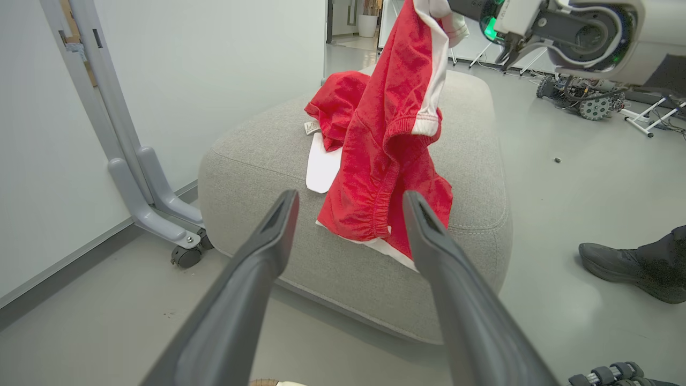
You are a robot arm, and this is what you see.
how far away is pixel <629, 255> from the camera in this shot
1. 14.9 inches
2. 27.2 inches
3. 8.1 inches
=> 2
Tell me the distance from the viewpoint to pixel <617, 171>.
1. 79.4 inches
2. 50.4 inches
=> 2
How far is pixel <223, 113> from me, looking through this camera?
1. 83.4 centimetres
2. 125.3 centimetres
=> 1
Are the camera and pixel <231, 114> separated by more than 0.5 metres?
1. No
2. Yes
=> 2
